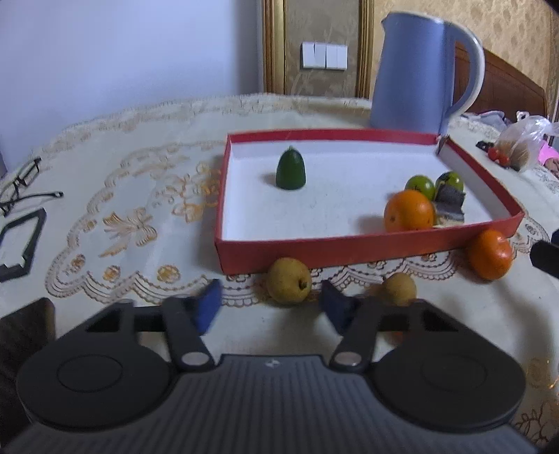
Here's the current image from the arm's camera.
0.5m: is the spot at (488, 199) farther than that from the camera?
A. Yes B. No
B.
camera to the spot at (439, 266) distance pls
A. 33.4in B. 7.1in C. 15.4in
B.
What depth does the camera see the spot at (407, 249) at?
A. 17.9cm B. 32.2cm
A.
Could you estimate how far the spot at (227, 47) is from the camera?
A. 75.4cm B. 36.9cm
A.
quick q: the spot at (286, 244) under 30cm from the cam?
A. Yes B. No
A.
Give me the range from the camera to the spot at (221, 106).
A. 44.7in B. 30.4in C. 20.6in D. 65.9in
C.
